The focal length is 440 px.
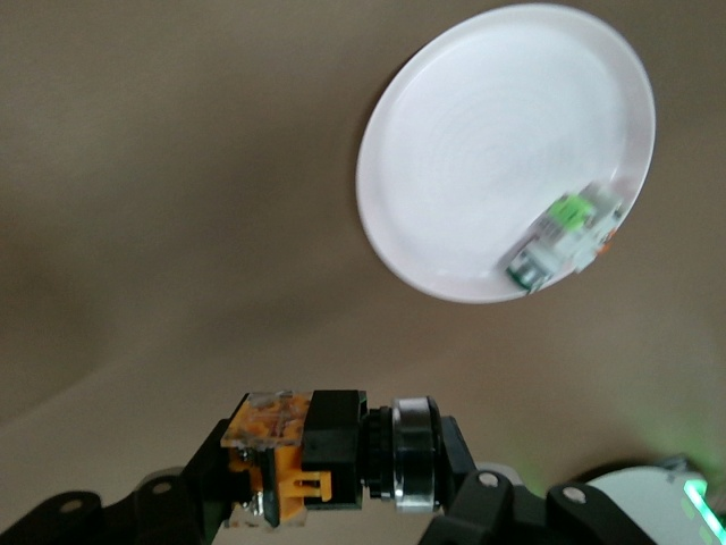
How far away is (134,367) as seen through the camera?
1.125 feet

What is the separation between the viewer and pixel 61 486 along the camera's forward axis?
40.4 centimetres

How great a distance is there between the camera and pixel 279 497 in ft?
0.409

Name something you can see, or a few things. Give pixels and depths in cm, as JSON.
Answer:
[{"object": "orange switch", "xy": [323, 461], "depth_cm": 12.3}]

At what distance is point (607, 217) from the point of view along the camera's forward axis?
0.898 feet

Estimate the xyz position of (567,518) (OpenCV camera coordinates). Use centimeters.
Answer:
(4.4, 5.3, 9.5)

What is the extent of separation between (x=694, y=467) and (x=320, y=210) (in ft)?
1.658

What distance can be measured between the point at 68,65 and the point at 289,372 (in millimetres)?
250

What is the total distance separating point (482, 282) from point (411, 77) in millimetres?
149

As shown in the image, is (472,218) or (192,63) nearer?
(192,63)

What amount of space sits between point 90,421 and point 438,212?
0.336 meters

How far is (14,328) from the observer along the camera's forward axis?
315 mm

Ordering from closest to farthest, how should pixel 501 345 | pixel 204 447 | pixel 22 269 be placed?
pixel 204 447, pixel 22 269, pixel 501 345

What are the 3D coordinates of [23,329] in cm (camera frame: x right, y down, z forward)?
(-24.9, 4.0, 31.6)

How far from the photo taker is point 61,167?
261 mm

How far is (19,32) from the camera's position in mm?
225

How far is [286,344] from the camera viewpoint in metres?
0.344

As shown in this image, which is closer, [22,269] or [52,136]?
[52,136]
